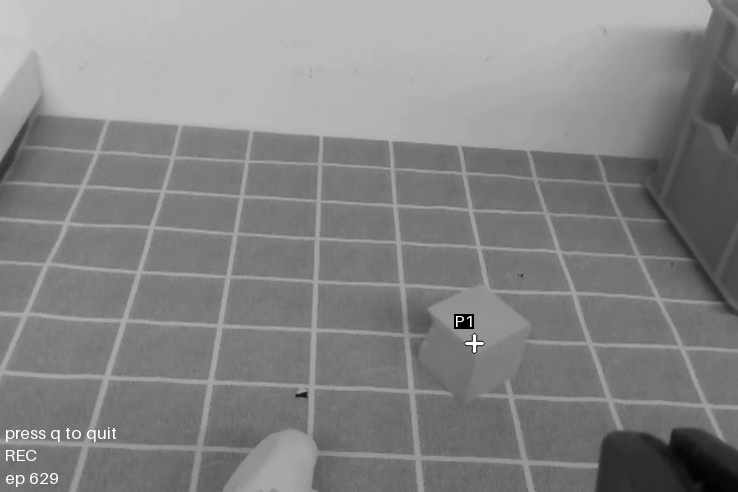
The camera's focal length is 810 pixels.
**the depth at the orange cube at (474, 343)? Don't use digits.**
Thirty-eight centimetres

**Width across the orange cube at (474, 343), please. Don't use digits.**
Six centimetres

